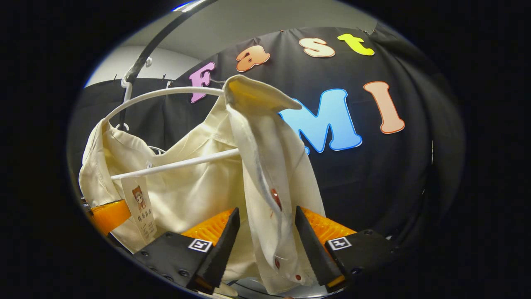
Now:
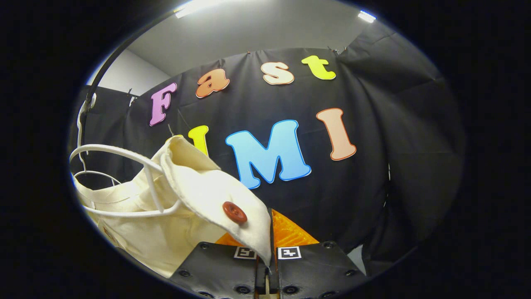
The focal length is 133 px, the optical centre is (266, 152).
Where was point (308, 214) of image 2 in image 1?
[355, 191]
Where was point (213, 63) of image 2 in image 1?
[248, 41]
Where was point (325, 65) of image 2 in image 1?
[361, 43]
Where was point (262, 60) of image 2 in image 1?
[298, 37]
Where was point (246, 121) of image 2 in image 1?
[293, 90]
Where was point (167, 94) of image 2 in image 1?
[206, 72]
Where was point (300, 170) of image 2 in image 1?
[350, 140]
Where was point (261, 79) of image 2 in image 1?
[302, 53]
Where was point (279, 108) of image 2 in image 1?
[325, 78]
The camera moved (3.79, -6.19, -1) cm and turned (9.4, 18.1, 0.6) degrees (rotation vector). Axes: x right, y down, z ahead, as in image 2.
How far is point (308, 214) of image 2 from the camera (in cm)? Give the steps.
In image 1: (355, 191)
Lens distortion: too large to triangulate
Estimated depth ≈ 56.9 cm
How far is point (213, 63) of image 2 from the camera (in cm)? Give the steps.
In image 1: (248, 41)
Lens distortion: too large to triangulate
Estimated depth ≈ 68.8 cm
